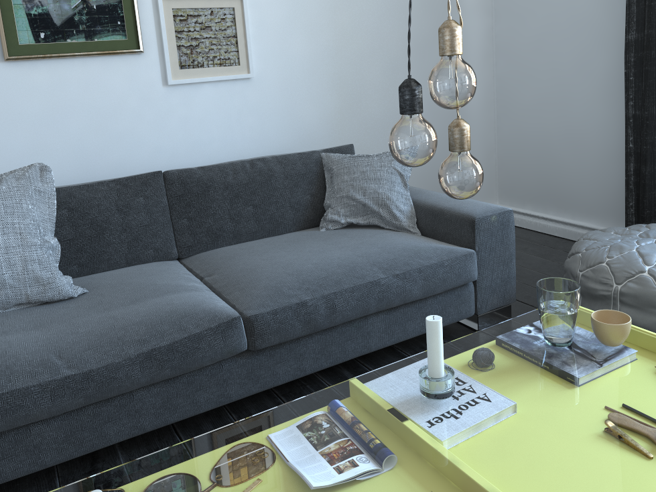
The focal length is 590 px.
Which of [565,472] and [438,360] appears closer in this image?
[438,360]

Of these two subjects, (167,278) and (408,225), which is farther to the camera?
(408,225)

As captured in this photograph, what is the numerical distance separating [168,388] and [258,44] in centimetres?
179

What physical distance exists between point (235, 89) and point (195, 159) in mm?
400

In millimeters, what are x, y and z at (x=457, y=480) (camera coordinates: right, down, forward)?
(2220, 3985, 10616)

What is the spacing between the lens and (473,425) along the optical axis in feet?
36.0

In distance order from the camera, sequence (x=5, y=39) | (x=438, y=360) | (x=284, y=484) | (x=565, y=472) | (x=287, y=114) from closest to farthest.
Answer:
(x=438, y=360) → (x=5, y=39) → (x=287, y=114) → (x=565, y=472) → (x=284, y=484)

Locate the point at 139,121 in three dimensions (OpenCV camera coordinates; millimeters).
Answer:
(-872, -572, 2681)

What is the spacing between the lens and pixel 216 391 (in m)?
1.88

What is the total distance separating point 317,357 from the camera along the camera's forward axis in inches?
80.6

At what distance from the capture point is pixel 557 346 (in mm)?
1429

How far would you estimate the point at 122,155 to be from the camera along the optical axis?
2.68 meters

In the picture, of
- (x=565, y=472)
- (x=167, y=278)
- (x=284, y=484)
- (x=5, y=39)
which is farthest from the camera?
(x=284, y=484)

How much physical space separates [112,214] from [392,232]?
115cm

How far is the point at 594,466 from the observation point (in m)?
9.87

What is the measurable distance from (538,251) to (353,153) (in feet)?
4.08

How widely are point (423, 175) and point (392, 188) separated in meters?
1.07

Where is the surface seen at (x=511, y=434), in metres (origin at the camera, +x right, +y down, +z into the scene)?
(3.20, 3.26, 10.69)

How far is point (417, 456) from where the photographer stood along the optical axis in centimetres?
1103

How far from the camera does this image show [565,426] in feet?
34.0

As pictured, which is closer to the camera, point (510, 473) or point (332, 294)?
point (332, 294)

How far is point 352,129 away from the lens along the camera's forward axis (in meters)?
3.25

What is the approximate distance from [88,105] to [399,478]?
32.3 ft
